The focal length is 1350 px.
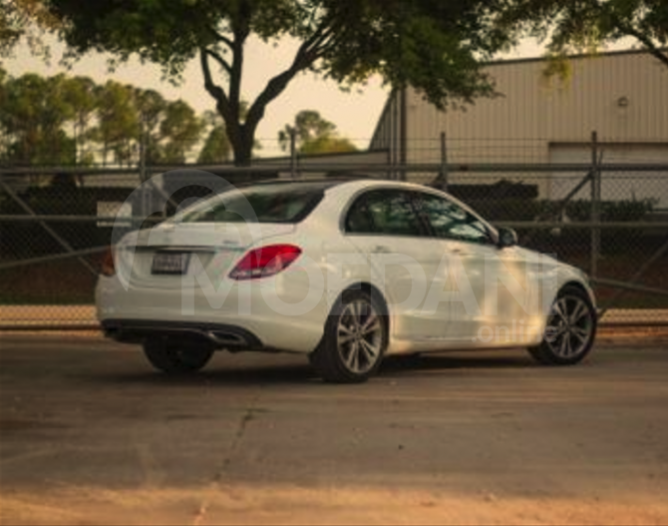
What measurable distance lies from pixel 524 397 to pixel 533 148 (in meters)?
32.7

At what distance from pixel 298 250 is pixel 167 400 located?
1.42 metres

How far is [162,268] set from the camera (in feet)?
32.1

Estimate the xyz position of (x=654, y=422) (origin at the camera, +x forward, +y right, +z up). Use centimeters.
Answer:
(834, 198, -99)

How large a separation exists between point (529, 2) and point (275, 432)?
20.1 meters

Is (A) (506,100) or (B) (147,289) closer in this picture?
(B) (147,289)

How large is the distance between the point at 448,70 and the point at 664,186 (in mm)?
12181

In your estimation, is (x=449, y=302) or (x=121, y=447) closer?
(x=121, y=447)

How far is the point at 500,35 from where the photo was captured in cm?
2738

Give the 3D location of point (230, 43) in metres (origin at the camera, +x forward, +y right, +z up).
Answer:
(28.47, -2.18, 4.63)

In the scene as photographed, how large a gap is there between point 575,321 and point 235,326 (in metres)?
3.86

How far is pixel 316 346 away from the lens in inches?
389

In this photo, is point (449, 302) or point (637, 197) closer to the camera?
point (449, 302)

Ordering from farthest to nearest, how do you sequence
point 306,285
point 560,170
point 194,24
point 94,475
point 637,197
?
point 637,197
point 194,24
point 560,170
point 306,285
point 94,475

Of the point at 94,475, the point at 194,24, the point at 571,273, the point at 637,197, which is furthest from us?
the point at 637,197

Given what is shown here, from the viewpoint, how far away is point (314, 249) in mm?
9719

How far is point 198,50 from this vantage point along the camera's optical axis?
1064 inches

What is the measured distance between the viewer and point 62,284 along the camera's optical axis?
21.7 metres

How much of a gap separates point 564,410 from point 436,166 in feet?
23.3

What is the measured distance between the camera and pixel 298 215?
9.93 m

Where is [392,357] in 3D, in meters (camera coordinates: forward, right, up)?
(12.47, 0.54, -0.88)

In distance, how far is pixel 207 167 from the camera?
15.5m

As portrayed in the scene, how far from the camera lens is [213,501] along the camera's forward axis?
19.6 ft
